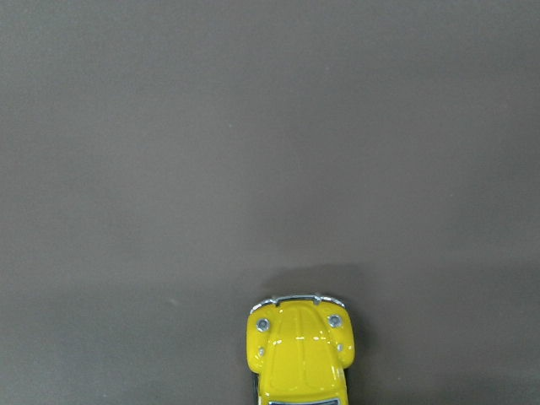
Estimate the distance from the camera to point (407,229).
1. 7.3 in
2. 3.6 in
3. 14.8 in
1.

Estimate the distance from the camera to point (95,339).
1. 4.4 in
2. 7.7 in
2.

Estimate the distance from the camera to point (67,47).
1. 12.9 in
2. 6.4 in
2.

Estimate the distance from the camera to point (315,363).
1. 1.4 in
2. 3.1 in
3. 6.7 in
4. 14.7 in
3.

Estimate the distance from the camera to point (265,86).
1. 3.2 in
2. 6.6 in
3. 13.7 in
2.

Estimate the distance from the camera to point (413,389).
1. 13.9 in
2. 8.1 in
2.

please estimate depth for point (504,143)
1. 25.6 in
2. 6.9 in
3. 13.3 in
4. 3.6 in
2.

